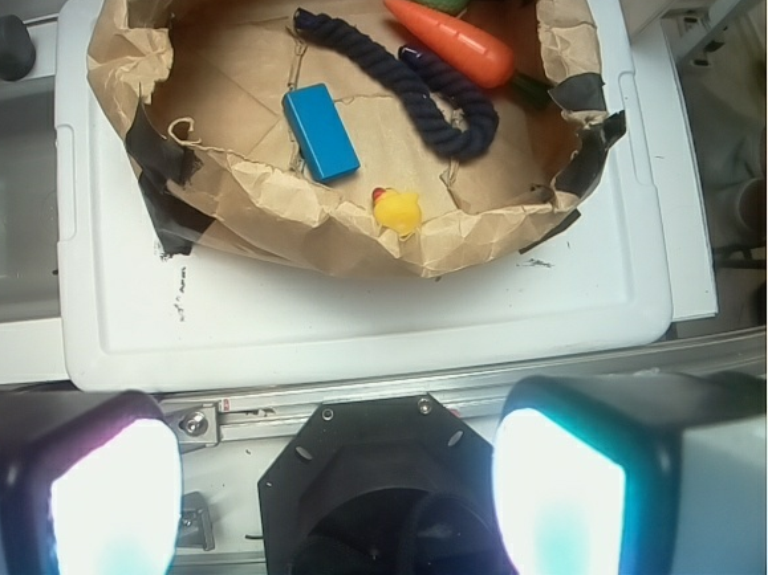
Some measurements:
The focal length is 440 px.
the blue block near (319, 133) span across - 3.3 centimeters
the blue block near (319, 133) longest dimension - 6.8 centimeters
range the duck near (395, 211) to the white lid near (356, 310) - 7.1 centimeters
